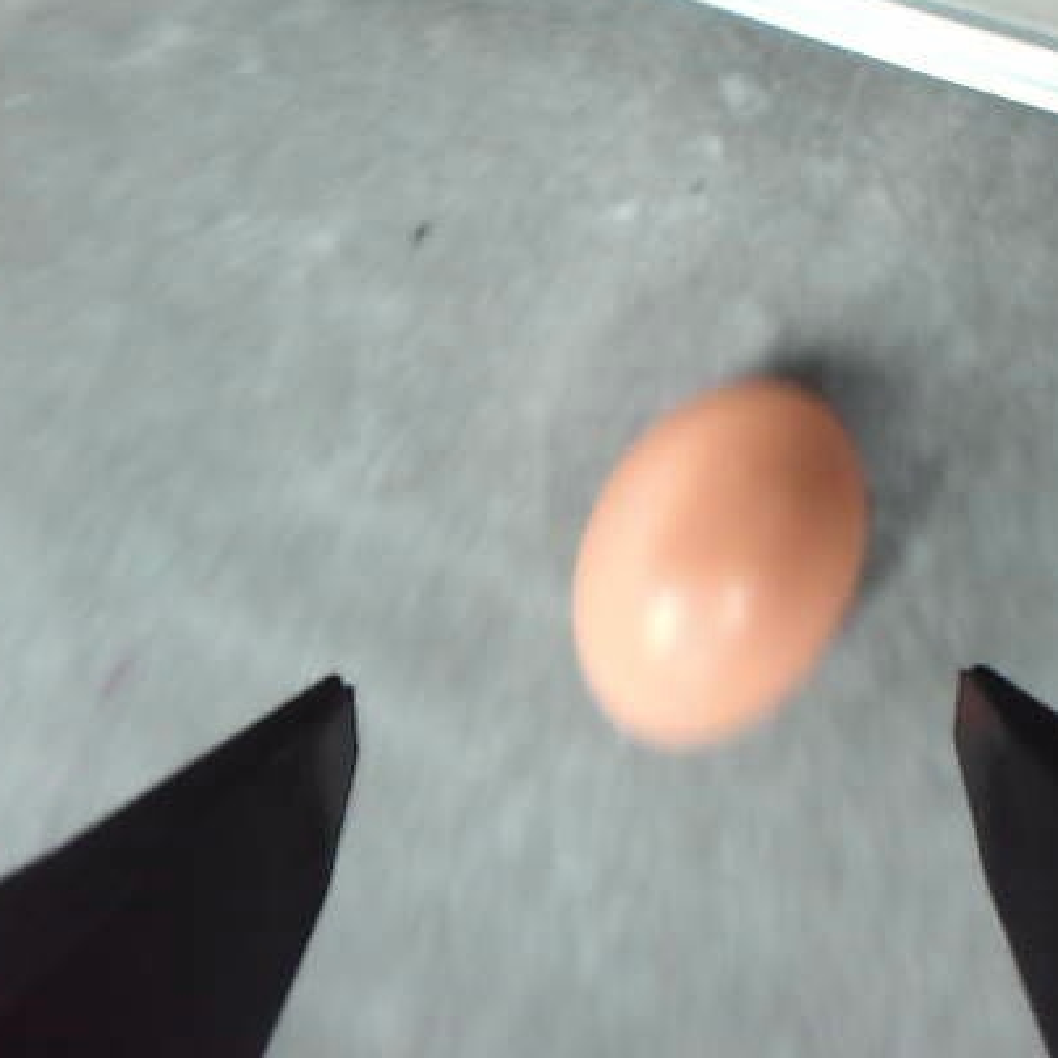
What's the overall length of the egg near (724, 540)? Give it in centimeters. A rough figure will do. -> Around 6 centimeters.
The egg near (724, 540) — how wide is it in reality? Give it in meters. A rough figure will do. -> Around 0.04 meters.
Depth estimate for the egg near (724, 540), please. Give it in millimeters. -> Around 179 millimeters.
